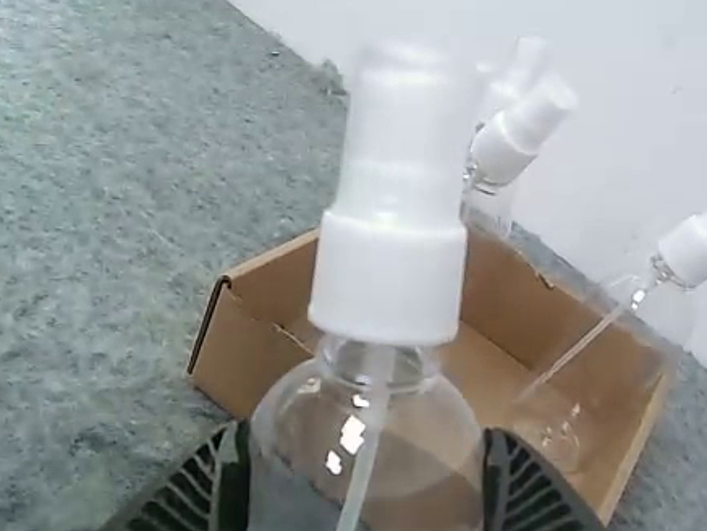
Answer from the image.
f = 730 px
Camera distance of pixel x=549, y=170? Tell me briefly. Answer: About 19.4 inches from the camera.
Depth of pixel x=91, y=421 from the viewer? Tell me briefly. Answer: About 10.1 inches.
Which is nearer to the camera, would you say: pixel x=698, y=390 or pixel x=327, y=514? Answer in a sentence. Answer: The nearer one is pixel x=327, y=514.
